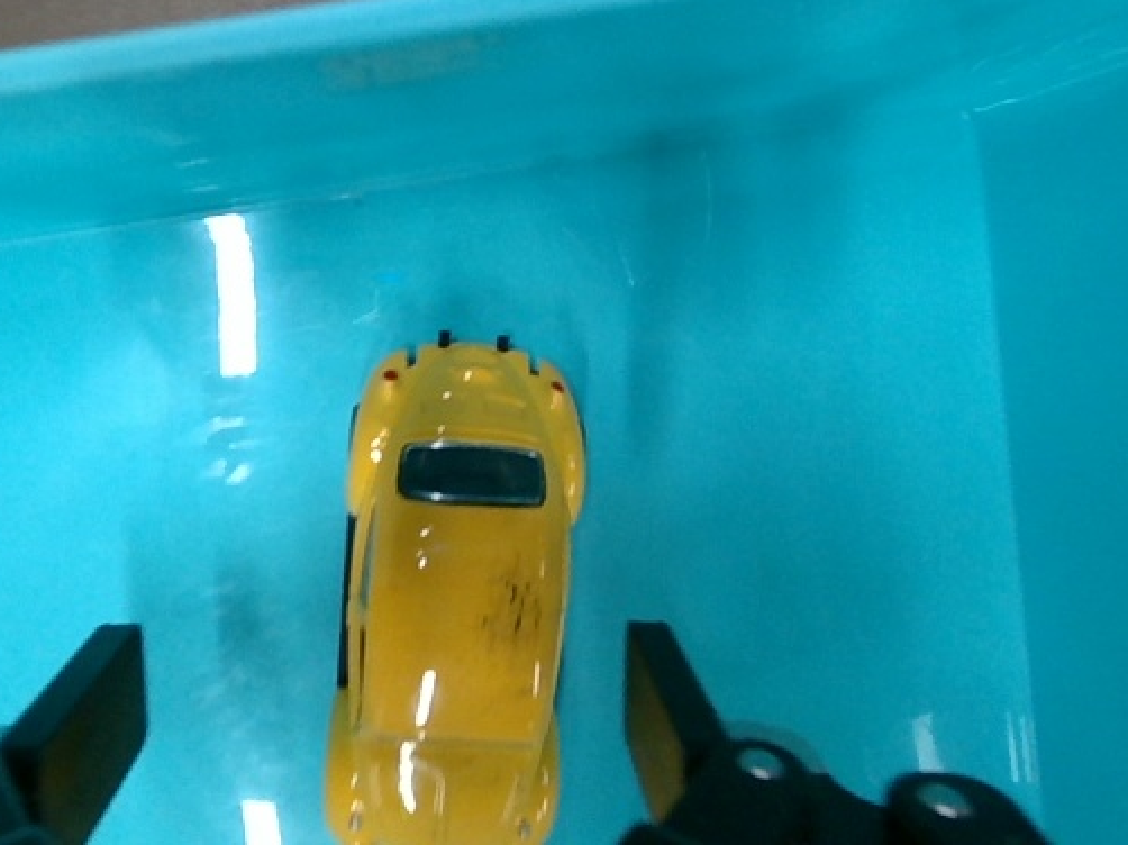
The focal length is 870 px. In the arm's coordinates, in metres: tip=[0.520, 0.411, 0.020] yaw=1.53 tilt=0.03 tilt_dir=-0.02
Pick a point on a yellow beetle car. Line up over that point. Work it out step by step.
Yellow beetle car: pixel (457, 587)
Spot straight below the gripper: (386, 644)
Error right in the image ~ 0.014 m
Error up in the image ~ 0.024 m
Image right, in the arm's axes = (cos(yaw), sin(yaw)) = (cos(1.53), sin(1.53)) = (0.041, 0.999)
Image up, in the arm's axes = (-sin(yaw), cos(yaw)) = (-0.999, 0.041)
Move = error right * image right + error up * image up = 0.014 * (0.041, 0.999) + 0.024 * (-0.999, 0.041) = (-0.023, 0.015) m
Goal = tip + move = (0.520, 0.411) + (-0.023, 0.015) = (0.497, 0.426) m
Distance to move = sqrt((-0.023)**2 + 0.015**2) = 0.027 m
Lined up to begin with (within 0.02 m)? 0.027 >= 0.02, so no
